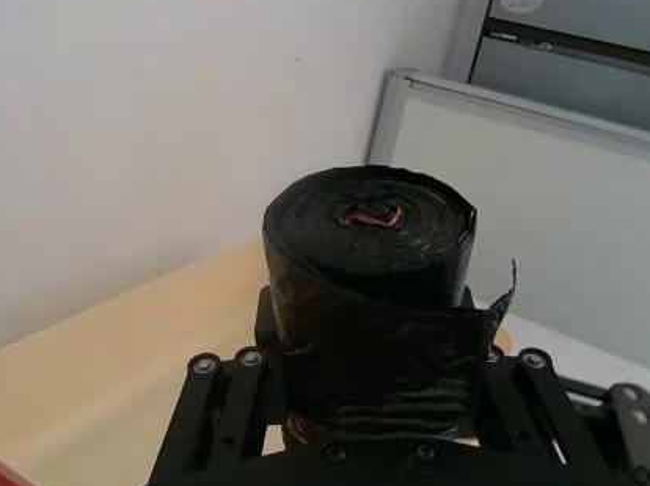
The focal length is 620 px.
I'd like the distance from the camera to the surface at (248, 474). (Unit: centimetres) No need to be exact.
That's 11 cm.

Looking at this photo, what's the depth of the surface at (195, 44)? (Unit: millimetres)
Close to 479 mm.

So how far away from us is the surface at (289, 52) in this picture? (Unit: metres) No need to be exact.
The depth is 0.59 m.

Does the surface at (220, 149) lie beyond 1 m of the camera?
no

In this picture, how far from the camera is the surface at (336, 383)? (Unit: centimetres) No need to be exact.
It's about 15 cm away.

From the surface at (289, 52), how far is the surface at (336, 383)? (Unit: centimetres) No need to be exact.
~50 cm

